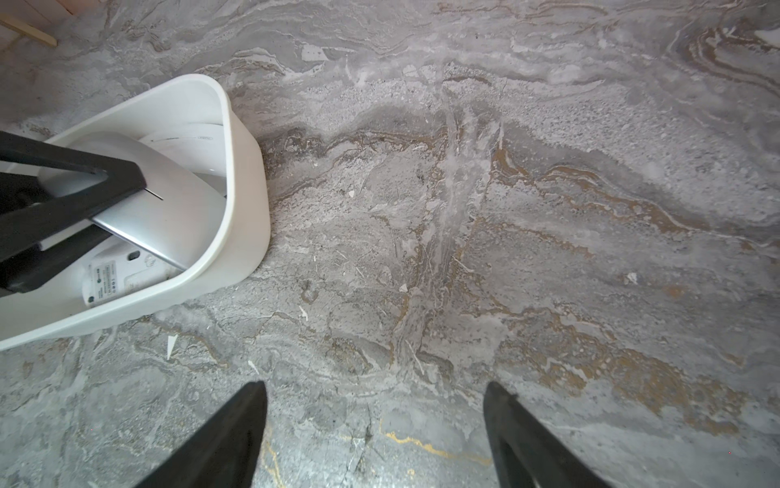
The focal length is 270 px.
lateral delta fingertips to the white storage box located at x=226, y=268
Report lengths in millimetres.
left by 106 mm
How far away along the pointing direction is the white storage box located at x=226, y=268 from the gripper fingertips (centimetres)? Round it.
approximately 10 cm
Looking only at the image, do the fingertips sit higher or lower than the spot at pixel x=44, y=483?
higher
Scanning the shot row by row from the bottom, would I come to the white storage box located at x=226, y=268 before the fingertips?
no
